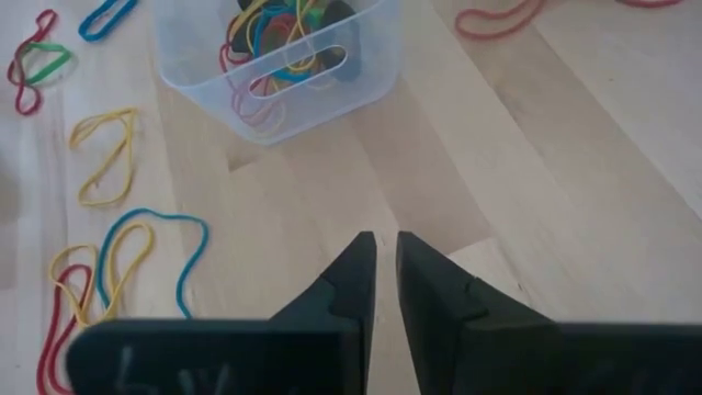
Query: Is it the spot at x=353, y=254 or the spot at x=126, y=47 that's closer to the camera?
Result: spot at x=353, y=254
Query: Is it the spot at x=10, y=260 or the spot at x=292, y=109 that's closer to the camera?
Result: spot at x=292, y=109
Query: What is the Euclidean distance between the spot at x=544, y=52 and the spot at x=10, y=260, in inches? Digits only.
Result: 16.7
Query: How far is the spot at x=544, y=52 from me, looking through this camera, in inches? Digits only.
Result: 9.3
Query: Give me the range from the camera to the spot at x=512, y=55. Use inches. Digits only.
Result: 9.4
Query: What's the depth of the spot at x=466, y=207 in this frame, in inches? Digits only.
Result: 8.3
